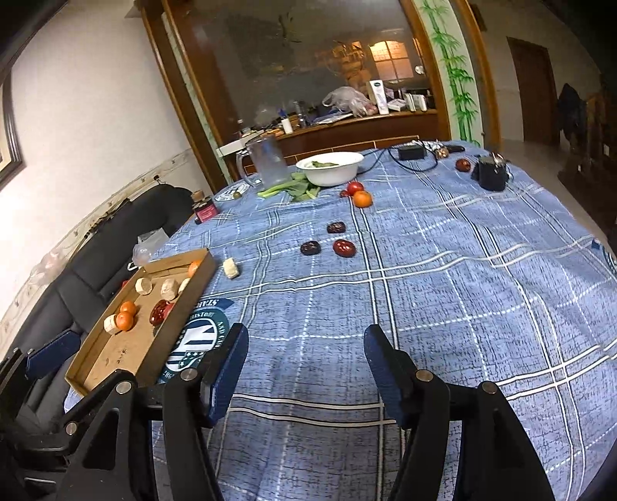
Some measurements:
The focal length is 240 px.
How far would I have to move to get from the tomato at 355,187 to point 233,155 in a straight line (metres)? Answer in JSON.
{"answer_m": 1.115}
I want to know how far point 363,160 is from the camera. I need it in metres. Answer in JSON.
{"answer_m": 0.589}
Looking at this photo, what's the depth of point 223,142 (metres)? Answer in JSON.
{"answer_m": 1.260}
